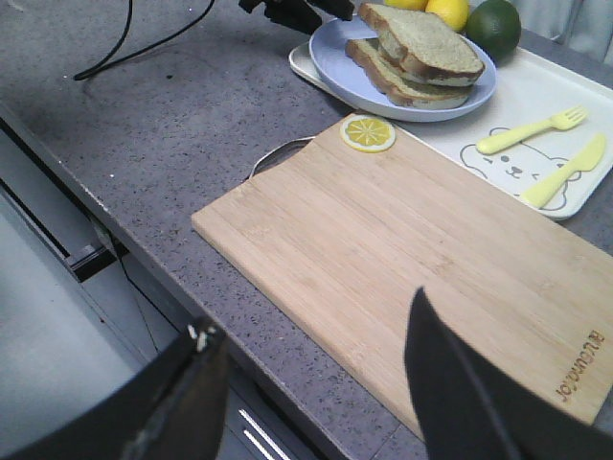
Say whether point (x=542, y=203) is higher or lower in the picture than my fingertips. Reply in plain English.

Point (x=542, y=203) is higher in the picture.

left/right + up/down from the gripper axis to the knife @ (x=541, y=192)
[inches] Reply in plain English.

In gripper coordinates, pointing the fingers straight at the knife @ (x=541, y=192) calls for a shift of 9.1 inches right and 2.7 inches down.

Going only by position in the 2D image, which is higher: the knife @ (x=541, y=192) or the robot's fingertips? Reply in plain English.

The knife @ (x=541, y=192) is higher in the 2D image.

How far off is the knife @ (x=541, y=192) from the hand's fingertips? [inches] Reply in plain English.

The straight-line distance between the gripper tips and the knife @ (x=541, y=192) is 16.9 inches.

